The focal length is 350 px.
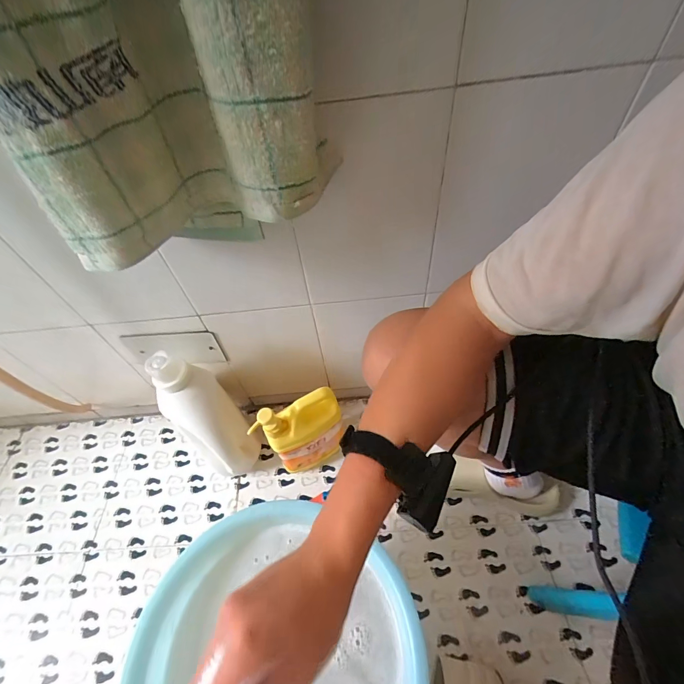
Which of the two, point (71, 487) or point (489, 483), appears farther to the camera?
point (71, 487)

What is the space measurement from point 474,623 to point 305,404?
483 millimetres

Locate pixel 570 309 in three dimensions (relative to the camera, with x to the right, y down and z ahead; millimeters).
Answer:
(172, -24, 263)

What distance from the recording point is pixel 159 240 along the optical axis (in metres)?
0.379

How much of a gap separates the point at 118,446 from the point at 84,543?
211 mm

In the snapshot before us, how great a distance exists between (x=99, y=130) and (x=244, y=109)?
0.392 feet

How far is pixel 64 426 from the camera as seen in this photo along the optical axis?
911 millimetres

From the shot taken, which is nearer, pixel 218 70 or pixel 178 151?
pixel 218 70

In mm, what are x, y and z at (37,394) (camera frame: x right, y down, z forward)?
(-559, 97, 641)

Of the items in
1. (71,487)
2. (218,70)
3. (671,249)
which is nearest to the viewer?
(671,249)

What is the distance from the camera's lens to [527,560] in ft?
2.162

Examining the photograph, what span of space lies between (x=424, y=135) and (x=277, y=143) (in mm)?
187

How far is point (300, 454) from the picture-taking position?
708mm

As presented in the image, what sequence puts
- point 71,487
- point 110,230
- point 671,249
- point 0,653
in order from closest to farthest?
point 671,249 < point 110,230 < point 0,653 < point 71,487

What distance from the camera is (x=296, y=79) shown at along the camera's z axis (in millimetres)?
289

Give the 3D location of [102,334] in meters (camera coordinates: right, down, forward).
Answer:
(-0.447, -0.015, 0.650)

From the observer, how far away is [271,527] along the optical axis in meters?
0.521

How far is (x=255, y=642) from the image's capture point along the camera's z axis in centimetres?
21.5

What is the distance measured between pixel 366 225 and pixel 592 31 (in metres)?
0.302

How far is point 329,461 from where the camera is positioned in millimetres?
798

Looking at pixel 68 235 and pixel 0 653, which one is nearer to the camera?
pixel 68 235

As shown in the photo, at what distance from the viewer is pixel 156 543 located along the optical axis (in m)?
0.728

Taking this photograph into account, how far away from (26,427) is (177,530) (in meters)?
0.542
